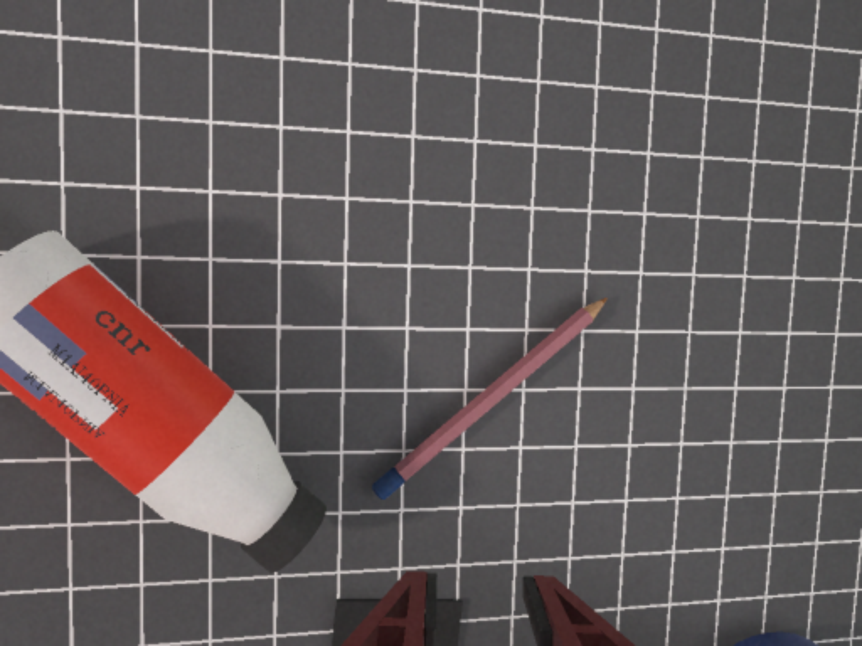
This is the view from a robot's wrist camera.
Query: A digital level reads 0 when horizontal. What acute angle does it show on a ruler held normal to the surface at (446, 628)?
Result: 90 deg
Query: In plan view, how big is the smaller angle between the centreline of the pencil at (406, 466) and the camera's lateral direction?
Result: 39 deg
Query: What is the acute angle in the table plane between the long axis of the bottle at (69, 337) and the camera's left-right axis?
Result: 46 deg
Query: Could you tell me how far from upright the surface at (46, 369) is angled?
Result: 80 deg
